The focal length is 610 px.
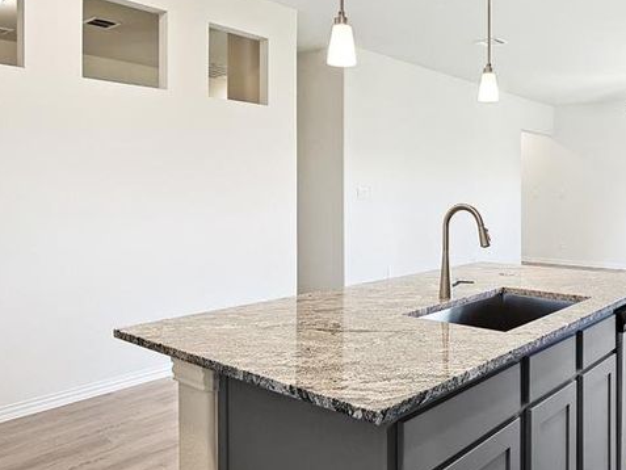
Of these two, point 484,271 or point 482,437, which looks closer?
point 482,437

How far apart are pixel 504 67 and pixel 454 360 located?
6.06m

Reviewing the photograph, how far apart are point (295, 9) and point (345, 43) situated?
300 cm

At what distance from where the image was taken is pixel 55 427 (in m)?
3.56

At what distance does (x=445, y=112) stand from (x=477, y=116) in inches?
29.7

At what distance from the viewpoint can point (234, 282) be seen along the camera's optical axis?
15.5 feet

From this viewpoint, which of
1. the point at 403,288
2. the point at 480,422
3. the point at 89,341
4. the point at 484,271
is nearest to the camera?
the point at 480,422

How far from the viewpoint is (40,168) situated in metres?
3.75

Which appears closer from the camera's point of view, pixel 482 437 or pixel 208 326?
pixel 482 437

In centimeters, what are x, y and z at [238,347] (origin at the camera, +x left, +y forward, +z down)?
(19, 167, 29)

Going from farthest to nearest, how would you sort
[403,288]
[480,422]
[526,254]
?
[526,254] > [403,288] > [480,422]

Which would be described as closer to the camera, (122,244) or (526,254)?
(122,244)

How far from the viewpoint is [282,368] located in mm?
1469

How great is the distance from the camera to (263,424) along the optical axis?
61.8 inches

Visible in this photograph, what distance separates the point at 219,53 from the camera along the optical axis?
6315mm

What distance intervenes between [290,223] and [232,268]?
623mm

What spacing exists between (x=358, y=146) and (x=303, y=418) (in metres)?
4.92

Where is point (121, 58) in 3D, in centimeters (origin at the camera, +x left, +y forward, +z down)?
(191, 662, -182)

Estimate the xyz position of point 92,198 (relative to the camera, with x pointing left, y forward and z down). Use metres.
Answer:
(1.29, 3.97, -0.23)

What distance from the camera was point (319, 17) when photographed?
517 cm

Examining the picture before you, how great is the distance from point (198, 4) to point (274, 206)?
5.11ft

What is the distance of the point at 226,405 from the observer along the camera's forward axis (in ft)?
5.51

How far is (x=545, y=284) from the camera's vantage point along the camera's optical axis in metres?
2.54
